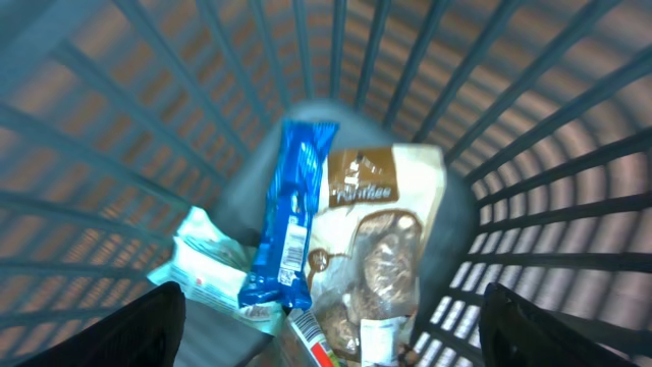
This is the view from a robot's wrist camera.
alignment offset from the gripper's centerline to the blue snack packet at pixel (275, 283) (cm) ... 4.0 left, 11.2 down
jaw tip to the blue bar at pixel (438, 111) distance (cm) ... 22.4
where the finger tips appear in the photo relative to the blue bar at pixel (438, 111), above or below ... below
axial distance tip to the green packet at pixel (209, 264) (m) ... 0.152
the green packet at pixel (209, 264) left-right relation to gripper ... left
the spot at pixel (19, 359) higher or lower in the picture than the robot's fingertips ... lower
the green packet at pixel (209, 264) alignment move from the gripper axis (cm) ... 10.0 left, 11.3 down
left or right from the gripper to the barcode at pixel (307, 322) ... left
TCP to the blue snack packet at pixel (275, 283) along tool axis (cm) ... 12.8
